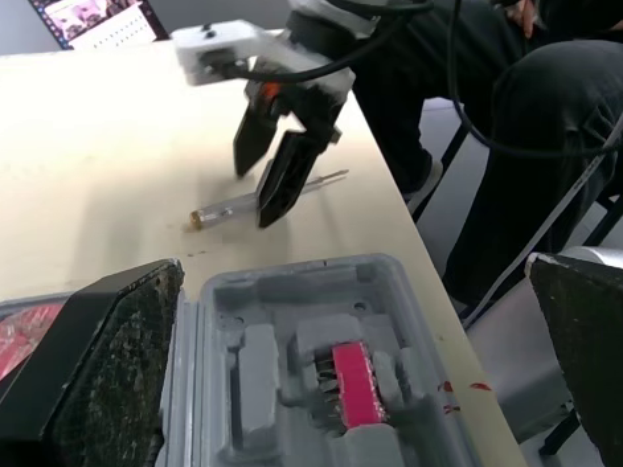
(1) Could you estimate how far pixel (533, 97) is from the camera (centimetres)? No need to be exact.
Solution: The camera is 75 centimetres from pixel (533, 97).
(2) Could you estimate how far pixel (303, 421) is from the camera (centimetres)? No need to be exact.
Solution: The camera is 24 centimetres from pixel (303, 421).
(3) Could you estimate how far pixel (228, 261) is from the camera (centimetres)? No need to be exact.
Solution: The camera is 35 centimetres from pixel (228, 261).
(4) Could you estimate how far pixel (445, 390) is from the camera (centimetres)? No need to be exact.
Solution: The camera is 24 centimetres from pixel (445, 390).
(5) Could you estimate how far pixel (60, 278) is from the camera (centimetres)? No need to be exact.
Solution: The camera is 36 centimetres from pixel (60, 278).
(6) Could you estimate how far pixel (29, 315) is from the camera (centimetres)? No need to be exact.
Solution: The camera is 28 centimetres from pixel (29, 315).
